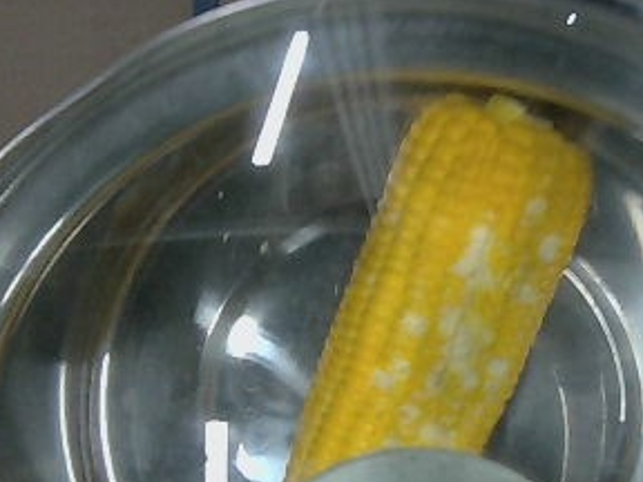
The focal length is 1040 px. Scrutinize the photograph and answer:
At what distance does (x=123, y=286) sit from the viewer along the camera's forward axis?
0.288 m

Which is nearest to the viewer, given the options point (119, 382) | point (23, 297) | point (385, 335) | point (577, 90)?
point (577, 90)

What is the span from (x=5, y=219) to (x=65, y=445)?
0.256ft

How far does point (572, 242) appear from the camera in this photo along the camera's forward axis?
258mm

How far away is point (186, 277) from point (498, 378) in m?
0.096

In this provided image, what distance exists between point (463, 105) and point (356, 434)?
0.086 m

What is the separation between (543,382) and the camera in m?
0.313

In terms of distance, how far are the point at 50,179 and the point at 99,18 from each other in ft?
0.453

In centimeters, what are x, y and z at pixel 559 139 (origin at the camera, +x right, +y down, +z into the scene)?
(5.8, -2.5, 24.9)

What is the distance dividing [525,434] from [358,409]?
0.257 ft

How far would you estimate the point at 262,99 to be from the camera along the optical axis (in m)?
0.220

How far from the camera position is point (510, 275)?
25.1 cm

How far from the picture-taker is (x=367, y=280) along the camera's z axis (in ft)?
0.866

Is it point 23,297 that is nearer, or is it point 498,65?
point 498,65

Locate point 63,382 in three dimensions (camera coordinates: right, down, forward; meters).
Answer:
(-0.065, 0.036, 0.271)

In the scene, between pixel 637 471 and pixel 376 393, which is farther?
pixel 637 471

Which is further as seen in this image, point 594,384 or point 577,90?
point 594,384

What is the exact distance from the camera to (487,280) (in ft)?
0.824

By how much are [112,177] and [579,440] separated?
0.167 meters

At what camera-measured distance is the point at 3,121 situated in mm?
352

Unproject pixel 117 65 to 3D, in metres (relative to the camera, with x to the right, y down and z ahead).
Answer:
(-0.039, -0.034, 0.207)

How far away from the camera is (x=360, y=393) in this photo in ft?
0.855

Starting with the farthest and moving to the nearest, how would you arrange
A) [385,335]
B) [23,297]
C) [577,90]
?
[385,335], [23,297], [577,90]
